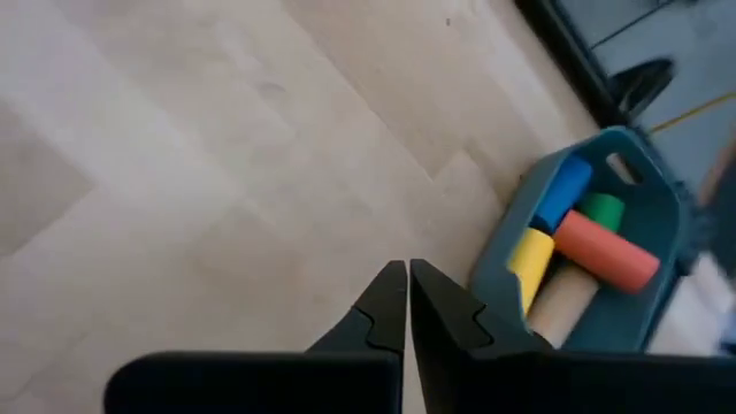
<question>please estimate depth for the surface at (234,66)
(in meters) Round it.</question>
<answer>0.21 meters</answer>
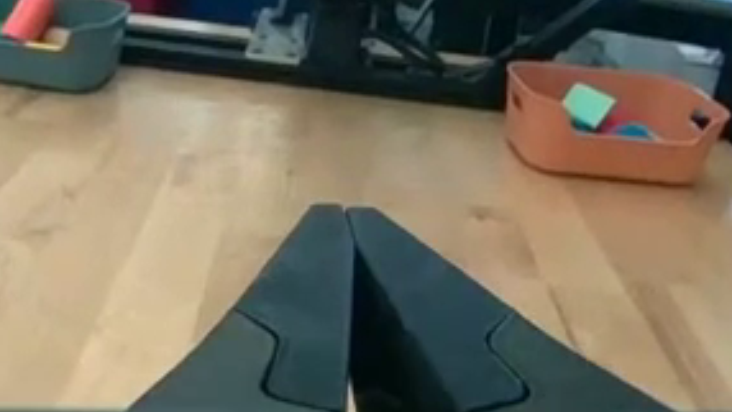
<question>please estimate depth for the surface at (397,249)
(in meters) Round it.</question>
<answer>0.09 meters</answer>
